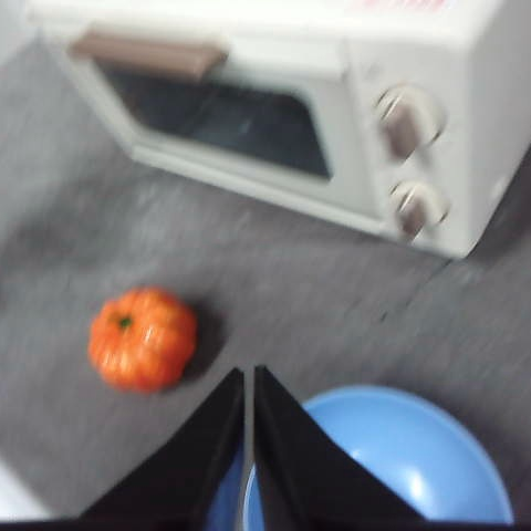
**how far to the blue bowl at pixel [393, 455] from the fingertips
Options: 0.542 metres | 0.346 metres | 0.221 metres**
0.221 metres

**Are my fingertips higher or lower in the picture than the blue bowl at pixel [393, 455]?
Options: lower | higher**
higher

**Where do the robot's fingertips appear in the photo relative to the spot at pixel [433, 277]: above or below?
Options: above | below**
below

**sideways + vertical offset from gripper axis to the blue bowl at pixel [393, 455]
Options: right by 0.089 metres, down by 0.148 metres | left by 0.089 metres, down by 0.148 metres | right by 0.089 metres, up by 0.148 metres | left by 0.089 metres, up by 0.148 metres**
right by 0.089 metres, down by 0.148 metres

